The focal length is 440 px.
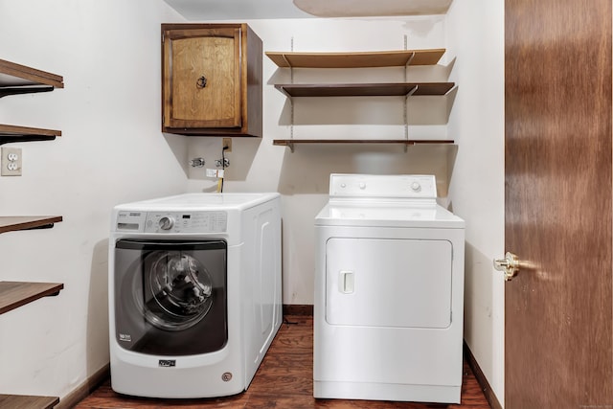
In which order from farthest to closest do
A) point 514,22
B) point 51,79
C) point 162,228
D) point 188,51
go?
point 188,51 > point 162,228 > point 51,79 > point 514,22

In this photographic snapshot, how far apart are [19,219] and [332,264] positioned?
3.91 feet

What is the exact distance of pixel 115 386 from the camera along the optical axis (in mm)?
2043

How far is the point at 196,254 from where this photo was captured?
1953 mm

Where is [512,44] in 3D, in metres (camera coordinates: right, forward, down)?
(0.47, 0.99, -0.36)

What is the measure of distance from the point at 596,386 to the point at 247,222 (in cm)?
165

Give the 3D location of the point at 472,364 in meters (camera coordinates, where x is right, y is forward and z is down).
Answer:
(0.89, 2.33, 0.85)

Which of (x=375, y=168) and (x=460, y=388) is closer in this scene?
(x=460, y=388)

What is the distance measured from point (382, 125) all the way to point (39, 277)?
2.21 metres

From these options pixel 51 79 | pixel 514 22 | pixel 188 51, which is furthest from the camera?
pixel 188 51

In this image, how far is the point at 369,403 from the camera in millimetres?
2006

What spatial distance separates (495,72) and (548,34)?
1.17m

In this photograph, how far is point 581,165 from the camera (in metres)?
0.69

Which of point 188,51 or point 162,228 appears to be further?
point 188,51

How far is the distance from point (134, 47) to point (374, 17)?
62.0 inches

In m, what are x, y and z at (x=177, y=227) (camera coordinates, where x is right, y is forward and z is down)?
(-0.58, 1.95, 0.10)

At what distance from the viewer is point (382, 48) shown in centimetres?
301

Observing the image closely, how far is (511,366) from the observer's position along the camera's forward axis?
1024 millimetres

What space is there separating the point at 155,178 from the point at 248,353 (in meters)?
1.24

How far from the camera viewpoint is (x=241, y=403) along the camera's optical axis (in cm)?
200

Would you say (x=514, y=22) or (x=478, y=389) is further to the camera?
(x=478, y=389)

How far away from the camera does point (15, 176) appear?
1642mm

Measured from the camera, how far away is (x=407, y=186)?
2.72 metres
